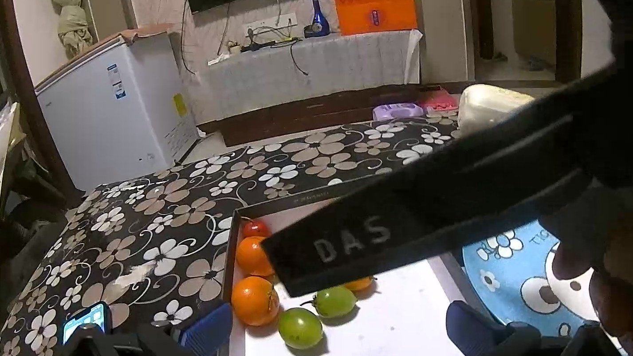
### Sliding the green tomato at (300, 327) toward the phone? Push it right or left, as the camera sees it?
Left

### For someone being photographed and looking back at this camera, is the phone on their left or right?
Right

